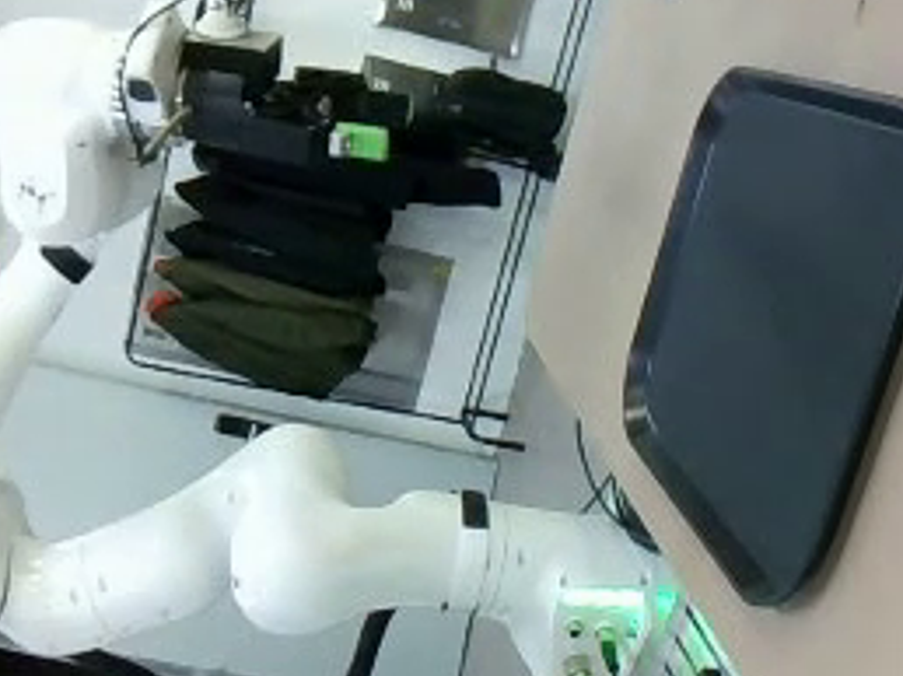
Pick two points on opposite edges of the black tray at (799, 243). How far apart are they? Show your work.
True span ~ 26.6 cm
Edges: (708, 549), (843, 89)
Span in the image = sqrt((843 - 708)**2 + (549 - 89)**2) = 479 px
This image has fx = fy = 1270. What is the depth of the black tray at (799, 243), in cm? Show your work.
Distance from the camera = focal length * true span / span in the image = 1270 * 26.6 / 479 = 70.5 cm
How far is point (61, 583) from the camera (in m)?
1.09
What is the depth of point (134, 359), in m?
4.39
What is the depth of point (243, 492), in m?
1.10
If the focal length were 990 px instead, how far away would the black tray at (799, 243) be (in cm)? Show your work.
Distance from the camera = focal length * true span / span in the image = 990 * 26.6 / 479 = 55.0 cm
